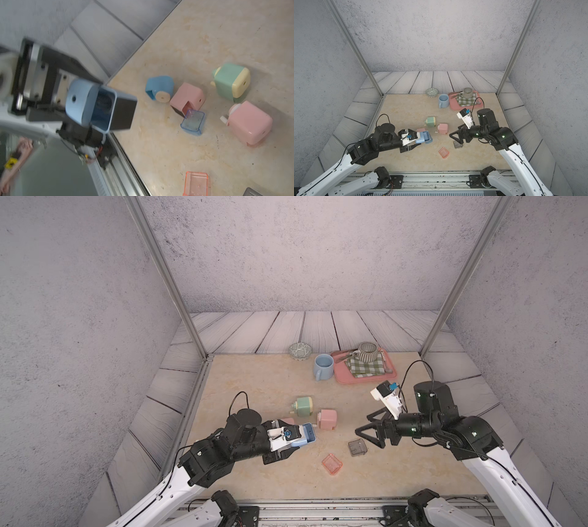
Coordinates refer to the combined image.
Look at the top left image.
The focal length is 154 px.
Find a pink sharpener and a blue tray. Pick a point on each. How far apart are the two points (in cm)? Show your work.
Pink sharpener: at (187, 97), depth ≈ 41.3 cm
Blue tray: at (192, 119), depth ≈ 43.8 cm
Difference across the image ≈ 5.9 cm
Depth difference = 43.8 - 41.3 = 2.5 cm
Total distance = √(difference across the image² + depth difference²) = √(5.9² + 2.5²) = 6.4 cm
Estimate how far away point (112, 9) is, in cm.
63.2
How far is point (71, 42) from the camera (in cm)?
60.8
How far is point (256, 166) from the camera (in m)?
0.331
